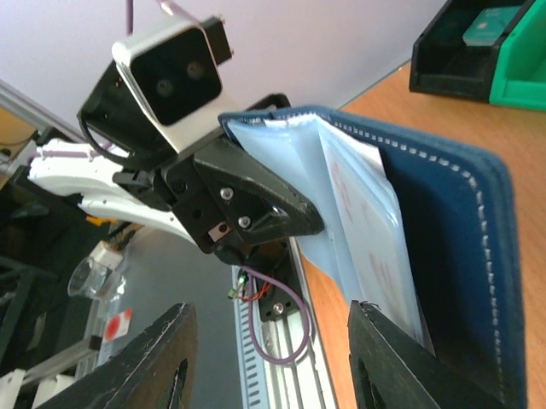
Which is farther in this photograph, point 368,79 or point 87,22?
point 368,79

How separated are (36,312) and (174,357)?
4.061m

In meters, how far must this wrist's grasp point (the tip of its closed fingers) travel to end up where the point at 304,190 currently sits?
0.060

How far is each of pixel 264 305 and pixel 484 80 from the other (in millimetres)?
415

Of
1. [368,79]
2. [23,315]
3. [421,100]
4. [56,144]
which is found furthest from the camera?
[23,315]

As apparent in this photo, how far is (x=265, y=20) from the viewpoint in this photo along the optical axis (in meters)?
0.568

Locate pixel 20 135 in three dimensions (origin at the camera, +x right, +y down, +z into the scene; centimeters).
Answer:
(-56.6, -15.0, 74.9)

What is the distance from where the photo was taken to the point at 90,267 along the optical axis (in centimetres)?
76.4

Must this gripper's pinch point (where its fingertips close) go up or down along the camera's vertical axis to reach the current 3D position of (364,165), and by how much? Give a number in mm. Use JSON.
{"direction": "up", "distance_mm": 43}

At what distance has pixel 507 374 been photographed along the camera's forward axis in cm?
6.6

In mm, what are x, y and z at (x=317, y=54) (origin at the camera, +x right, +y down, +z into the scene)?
(88, -276, 626)

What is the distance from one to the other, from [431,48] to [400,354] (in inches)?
21.03

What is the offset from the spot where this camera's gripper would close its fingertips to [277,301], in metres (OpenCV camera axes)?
(0.009, 0.108, 0.385)

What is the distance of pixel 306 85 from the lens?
0.668m

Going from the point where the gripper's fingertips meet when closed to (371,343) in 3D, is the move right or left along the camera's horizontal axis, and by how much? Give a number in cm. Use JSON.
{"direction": "right", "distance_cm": 2.2}

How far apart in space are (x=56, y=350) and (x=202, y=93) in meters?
3.291

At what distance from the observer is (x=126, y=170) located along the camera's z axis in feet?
1.138

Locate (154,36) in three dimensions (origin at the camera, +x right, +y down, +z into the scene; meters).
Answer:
(-0.054, -0.077, 0.155)

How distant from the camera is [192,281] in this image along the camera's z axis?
63.7 centimetres

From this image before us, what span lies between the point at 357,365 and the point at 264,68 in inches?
24.34

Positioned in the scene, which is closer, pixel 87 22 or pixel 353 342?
pixel 353 342

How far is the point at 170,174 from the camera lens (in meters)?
0.183

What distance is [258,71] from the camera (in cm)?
63.2

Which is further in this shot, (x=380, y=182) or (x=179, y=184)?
(x=179, y=184)

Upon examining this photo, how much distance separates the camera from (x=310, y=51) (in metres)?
0.618

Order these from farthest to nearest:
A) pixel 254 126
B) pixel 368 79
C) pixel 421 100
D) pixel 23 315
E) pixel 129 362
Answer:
1. pixel 23 315
2. pixel 368 79
3. pixel 421 100
4. pixel 254 126
5. pixel 129 362

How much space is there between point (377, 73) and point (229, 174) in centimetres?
60.3
